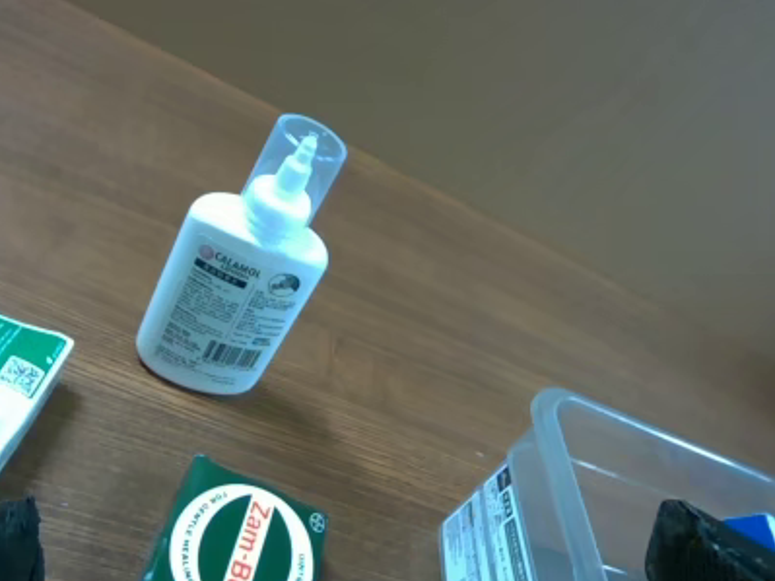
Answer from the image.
Moving the small white bottle at x=245, y=265 away from the photo's centre by pulling: which side is the puller on, right or left? Answer in JSON.
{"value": "left"}

Would the green packet at x=237, y=548 be in the half of this photo touching the neighbouring image if the neighbour went on the right? Answer in JSON.
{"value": "no"}

